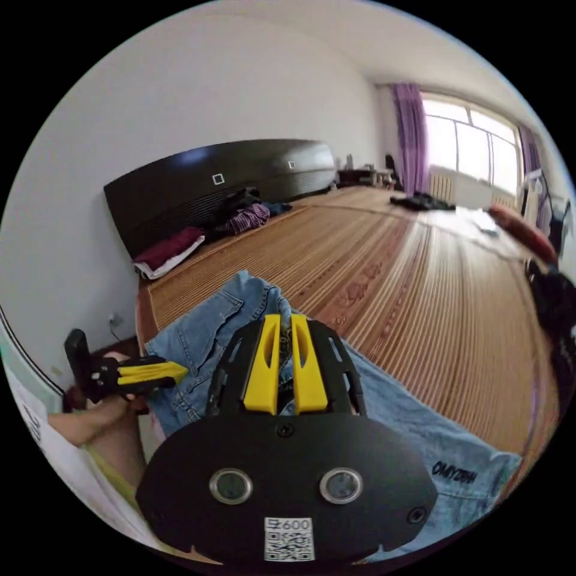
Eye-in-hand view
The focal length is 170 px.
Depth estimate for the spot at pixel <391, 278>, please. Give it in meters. Depth: 0.369 meters.
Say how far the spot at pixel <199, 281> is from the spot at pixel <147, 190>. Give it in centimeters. About 80.3 centimeters apart.
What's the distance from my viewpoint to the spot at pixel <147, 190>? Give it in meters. It's about 0.688 meters away.
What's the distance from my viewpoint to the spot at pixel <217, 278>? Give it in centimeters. Depth: 50.9 centimeters.
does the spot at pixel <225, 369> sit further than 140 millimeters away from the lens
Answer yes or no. no
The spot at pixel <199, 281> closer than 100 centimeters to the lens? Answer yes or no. yes
